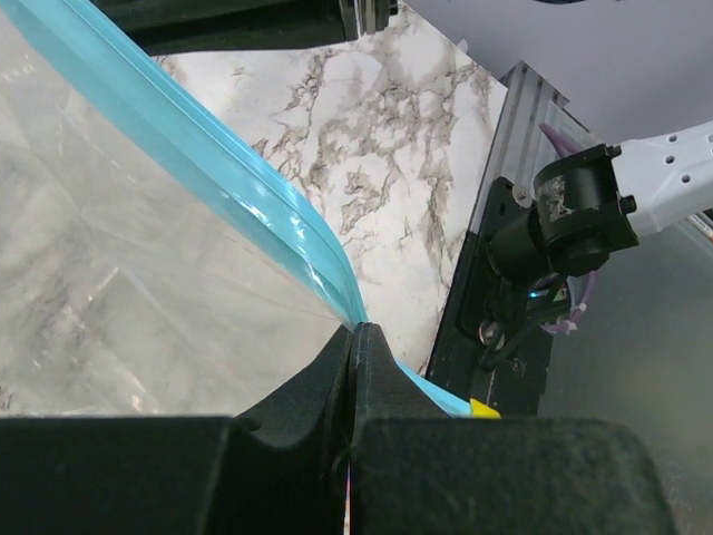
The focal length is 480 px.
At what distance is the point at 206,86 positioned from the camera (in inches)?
15.66

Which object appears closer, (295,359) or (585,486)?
(585,486)

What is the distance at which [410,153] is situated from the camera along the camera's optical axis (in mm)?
483

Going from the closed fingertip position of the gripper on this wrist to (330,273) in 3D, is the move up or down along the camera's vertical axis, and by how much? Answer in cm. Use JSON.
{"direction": "up", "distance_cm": 1.9}

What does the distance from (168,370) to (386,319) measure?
17.1cm

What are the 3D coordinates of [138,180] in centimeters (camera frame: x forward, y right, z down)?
(33.4, -14.7, -5.9)

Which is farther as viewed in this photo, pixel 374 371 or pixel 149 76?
pixel 149 76

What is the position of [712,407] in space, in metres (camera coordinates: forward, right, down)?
(0.582, 0.451, 0.177)

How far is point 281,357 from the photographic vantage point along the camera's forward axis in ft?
1.135

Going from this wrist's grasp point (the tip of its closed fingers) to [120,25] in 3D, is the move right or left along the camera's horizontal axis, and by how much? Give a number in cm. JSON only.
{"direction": "left", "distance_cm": 7.2}

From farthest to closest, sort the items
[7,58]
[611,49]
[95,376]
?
[611,49] > [7,58] > [95,376]

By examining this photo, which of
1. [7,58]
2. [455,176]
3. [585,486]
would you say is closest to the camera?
[585,486]

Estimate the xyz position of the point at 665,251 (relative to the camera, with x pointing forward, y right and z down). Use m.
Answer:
(0.661, 0.439, -0.023)

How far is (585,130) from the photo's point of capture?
0.670 meters

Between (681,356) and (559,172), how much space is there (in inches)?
14.65

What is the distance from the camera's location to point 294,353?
351 mm

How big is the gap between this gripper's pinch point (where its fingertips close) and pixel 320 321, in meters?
0.221

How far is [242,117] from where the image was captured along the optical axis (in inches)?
15.86

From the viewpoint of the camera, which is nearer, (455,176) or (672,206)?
(672,206)

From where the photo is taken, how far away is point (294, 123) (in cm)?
42.7

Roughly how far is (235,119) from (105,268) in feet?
0.526

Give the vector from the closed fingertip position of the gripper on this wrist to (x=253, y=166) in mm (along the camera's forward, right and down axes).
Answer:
(-16, -28, -48)

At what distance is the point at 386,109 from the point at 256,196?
388mm

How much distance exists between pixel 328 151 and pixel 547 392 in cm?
30.7

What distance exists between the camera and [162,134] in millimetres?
131

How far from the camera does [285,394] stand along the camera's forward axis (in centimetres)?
9.1

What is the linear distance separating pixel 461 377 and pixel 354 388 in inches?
13.36
